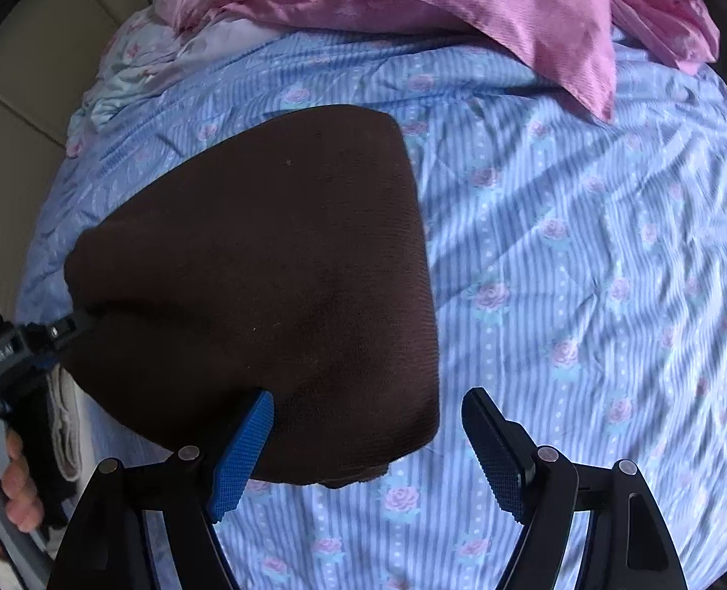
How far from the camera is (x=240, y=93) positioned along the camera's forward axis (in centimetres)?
24.4

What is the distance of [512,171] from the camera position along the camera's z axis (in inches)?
7.58

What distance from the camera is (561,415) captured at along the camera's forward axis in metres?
0.16

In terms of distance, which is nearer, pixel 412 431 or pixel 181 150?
pixel 412 431

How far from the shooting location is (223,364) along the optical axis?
0.335 ft

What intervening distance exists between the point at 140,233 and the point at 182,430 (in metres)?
0.09

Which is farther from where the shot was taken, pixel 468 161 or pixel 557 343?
pixel 468 161

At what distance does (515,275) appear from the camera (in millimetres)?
181

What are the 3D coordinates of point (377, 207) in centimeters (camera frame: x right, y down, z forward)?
(0.5, -3.3, 11.3)

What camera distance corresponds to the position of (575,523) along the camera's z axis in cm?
13.4

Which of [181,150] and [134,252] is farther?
[181,150]

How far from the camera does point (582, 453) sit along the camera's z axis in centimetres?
14.7

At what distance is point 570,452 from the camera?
149 mm

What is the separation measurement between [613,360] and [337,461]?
189 millimetres

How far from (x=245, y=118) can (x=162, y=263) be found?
0.607 feet

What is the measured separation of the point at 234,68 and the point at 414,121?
233 millimetres

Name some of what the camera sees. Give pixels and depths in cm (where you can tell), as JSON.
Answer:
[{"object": "blue striped bedsheet", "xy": [586, 260], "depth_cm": 17.2}, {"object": "pink quilt", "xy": [412, 6]}, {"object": "brown pants", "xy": [261, 271], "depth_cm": 10.9}]

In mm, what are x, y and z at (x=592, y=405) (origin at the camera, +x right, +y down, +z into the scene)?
(152, 72, 153)
